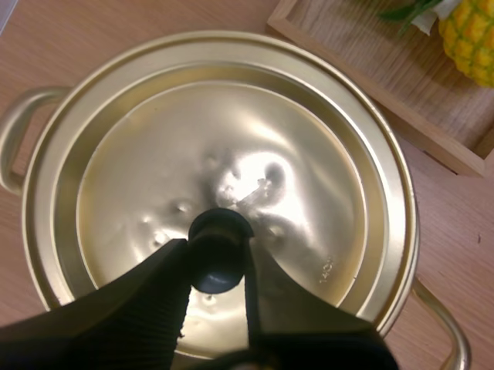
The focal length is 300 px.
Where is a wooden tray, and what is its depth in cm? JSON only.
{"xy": [431, 104], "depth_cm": 19.1}
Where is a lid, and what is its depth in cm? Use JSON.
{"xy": [196, 122], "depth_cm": 13.6}
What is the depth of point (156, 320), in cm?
9.2
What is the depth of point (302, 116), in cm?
13.5
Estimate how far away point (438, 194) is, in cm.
20.6
